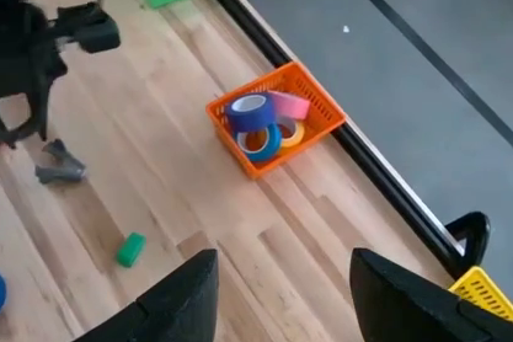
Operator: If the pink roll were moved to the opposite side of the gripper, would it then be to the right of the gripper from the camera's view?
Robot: No
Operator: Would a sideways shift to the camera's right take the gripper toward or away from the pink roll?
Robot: Toward
